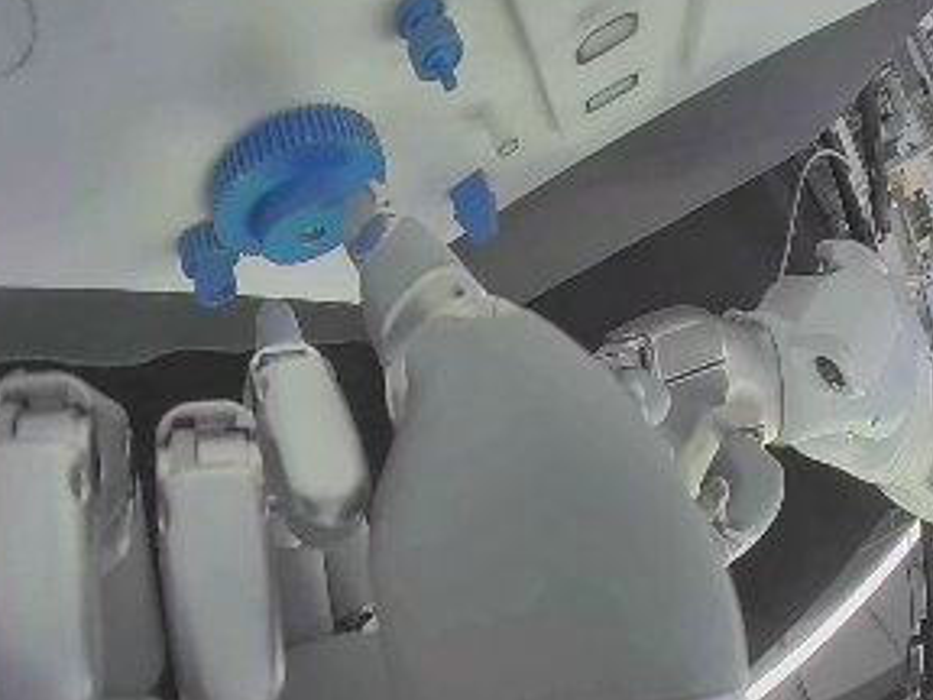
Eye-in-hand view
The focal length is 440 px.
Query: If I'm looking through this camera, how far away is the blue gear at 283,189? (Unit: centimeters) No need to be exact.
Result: 13
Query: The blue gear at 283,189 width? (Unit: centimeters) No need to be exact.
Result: 6
